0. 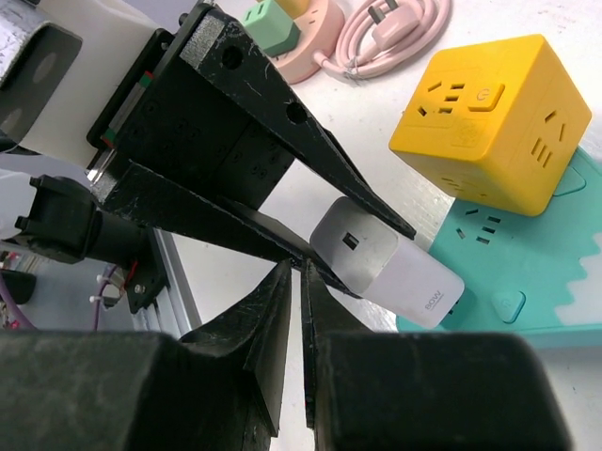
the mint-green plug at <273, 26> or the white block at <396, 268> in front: white block
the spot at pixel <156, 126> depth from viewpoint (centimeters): 13.4
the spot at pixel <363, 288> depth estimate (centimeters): 15.1
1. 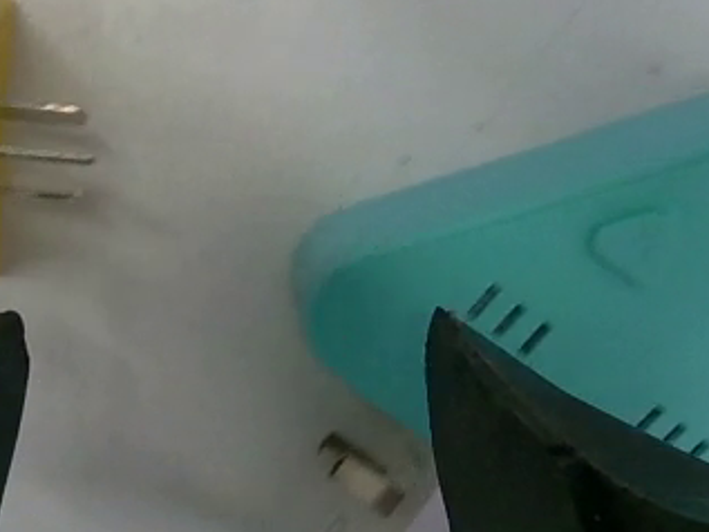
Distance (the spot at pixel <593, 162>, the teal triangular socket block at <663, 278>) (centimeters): 2.5
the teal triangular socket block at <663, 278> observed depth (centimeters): 16.8
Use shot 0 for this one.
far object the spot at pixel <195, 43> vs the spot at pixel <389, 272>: spot at pixel <389, 272>
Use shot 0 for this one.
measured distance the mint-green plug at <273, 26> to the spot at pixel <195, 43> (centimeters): 26.4
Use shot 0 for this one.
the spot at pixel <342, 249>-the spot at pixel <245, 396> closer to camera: spot at pixel <245, 396>
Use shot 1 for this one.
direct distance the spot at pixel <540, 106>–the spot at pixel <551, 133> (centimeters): 0.7
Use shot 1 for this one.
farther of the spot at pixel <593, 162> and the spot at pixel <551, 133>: spot at pixel <551, 133>
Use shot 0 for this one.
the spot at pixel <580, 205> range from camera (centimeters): 16.7
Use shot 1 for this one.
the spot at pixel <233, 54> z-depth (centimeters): 18.1
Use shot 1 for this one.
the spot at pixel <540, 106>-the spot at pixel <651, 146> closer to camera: spot at pixel <651, 146>
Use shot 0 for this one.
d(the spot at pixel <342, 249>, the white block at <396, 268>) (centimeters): 2.9
